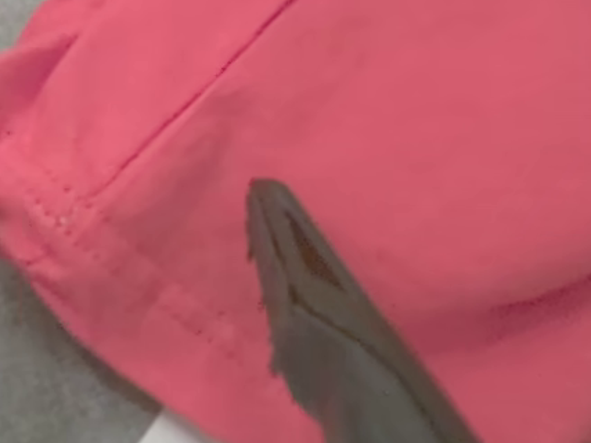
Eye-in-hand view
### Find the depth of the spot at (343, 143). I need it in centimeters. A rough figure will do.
12 cm

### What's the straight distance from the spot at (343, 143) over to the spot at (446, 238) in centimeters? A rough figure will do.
2 cm

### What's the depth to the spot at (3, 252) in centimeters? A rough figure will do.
10 cm

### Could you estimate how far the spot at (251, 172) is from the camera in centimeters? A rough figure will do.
11 cm

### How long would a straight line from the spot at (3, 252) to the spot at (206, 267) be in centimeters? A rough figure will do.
3 cm

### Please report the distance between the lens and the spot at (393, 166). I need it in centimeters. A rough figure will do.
12 cm

